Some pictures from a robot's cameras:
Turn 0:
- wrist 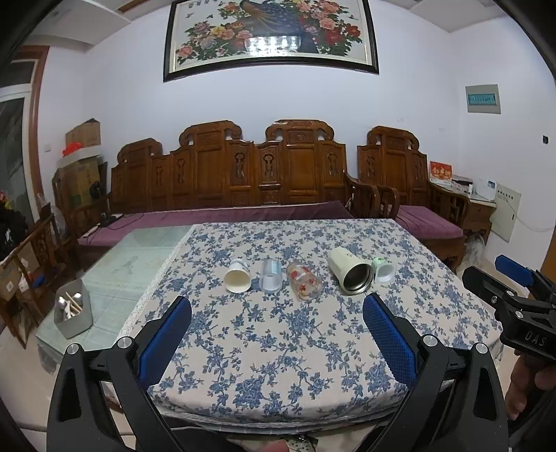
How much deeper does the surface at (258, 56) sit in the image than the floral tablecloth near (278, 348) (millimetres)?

853 millimetres

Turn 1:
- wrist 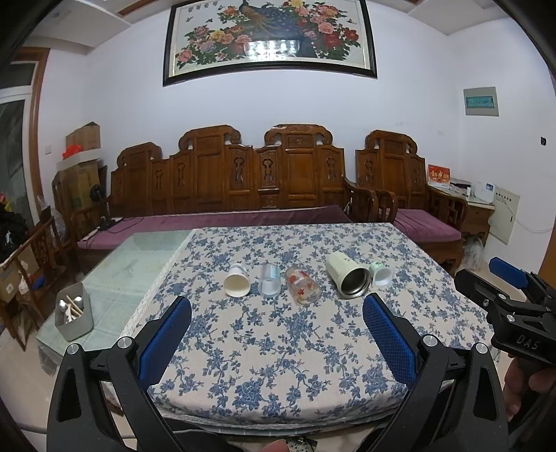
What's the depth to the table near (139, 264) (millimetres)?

695 millimetres

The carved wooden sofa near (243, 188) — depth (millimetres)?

1587 millimetres

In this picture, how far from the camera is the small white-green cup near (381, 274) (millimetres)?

548 millimetres

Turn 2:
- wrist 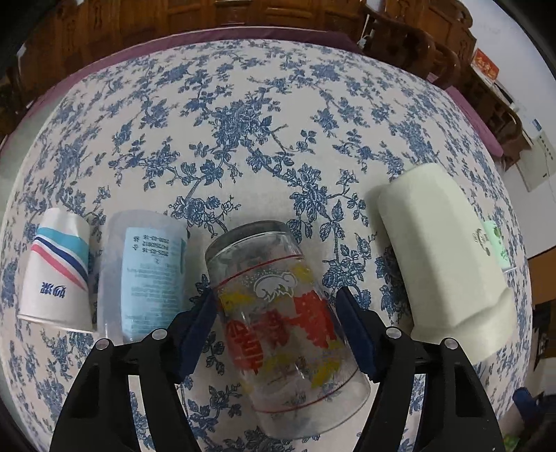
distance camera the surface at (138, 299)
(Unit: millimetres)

83 millimetres

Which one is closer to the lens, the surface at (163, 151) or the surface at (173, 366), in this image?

the surface at (173, 366)

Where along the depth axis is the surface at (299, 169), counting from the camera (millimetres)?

180 millimetres

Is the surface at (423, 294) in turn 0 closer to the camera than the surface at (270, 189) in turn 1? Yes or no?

yes

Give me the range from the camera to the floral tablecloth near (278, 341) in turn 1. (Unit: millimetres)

410 millimetres

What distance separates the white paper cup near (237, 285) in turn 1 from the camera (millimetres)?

539 millimetres

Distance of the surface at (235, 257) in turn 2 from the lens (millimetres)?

101 millimetres

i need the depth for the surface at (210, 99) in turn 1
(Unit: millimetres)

1393 millimetres

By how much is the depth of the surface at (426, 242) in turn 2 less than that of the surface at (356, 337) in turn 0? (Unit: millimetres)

284 millimetres

